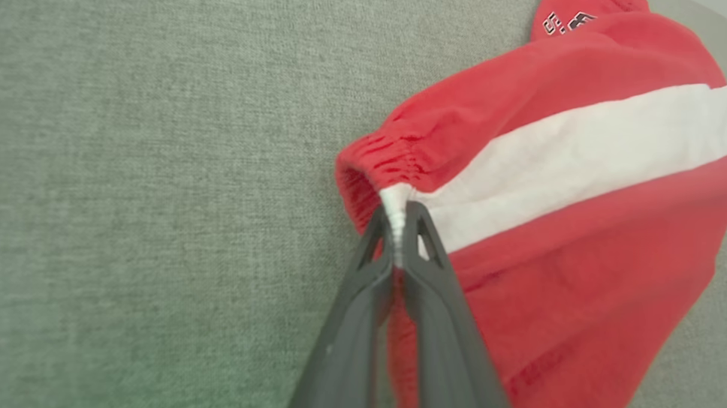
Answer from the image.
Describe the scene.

A dark two-fingered gripper is at the edge of a red garment with a broad white stripe. The garment lies on a grey-green, fabric-like surface. Part of it near the top has some small dark and white lettering or a logo.

How far away does the garment @ 587,142 sit from the point where this was shot? Tell me briefly.

The garment @ 587,142 is at a depth of 14.7 cm.

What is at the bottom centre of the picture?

It is a dark grey gripper with two fingers that taper to a point.

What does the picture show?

A gripper is pinching or touching the edge of a red and white piece of clothing on a grey-green surface.

Depth check: which is nearer the camera, the spot at 399,69 or the spot at 119,19? Answer in a sentence.

Of the spot at 399,69 and the spot at 119,19, the lower depth value goes to the spot at 119,19.

Please tell me the depth of the spot at 228,231 as seen from the camera. Answer in a sentence.

Looking through the camera, the spot at 228,231 is about 11.7 cm away.

